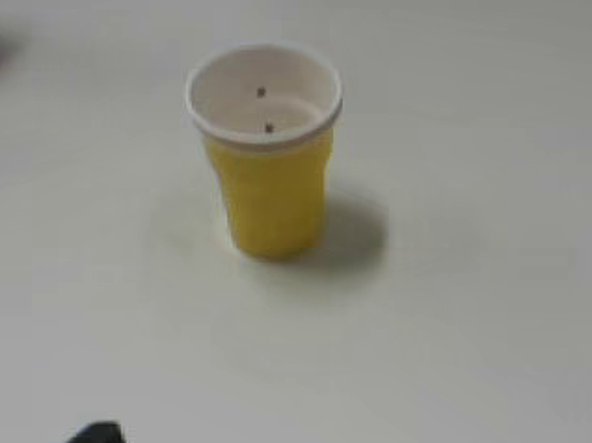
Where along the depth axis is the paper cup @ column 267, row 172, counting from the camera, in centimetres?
40.8 centimetres from the camera.

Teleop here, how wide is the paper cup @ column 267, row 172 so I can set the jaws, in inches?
Approximately 2.2 inches.

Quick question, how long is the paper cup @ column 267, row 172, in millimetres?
It's 103 millimetres long.

